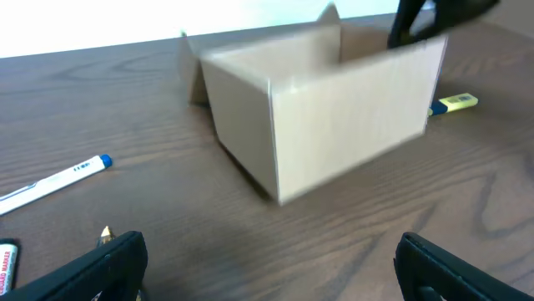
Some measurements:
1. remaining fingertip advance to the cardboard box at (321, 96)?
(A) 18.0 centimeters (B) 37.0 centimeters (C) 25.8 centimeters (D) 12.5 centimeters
(D) 12.5 centimeters
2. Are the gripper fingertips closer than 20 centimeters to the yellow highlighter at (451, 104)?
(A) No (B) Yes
(A) No
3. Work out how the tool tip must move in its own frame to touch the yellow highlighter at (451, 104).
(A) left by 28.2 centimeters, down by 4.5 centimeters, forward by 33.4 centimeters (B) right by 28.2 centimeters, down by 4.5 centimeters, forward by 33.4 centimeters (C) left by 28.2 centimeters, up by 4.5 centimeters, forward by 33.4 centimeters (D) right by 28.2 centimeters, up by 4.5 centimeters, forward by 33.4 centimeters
(B) right by 28.2 centimeters, down by 4.5 centimeters, forward by 33.4 centimeters
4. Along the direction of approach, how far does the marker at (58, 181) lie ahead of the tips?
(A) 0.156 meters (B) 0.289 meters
(A) 0.156 meters
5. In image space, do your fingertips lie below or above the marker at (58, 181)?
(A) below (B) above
(A) below
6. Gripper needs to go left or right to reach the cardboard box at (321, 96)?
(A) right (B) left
(A) right
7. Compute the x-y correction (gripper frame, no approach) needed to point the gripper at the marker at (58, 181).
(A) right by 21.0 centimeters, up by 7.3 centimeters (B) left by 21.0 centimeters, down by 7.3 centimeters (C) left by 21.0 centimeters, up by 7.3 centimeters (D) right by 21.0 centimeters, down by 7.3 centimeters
(B) left by 21.0 centimeters, down by 7.3 centimeters
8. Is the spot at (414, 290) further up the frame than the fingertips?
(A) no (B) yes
(A) no
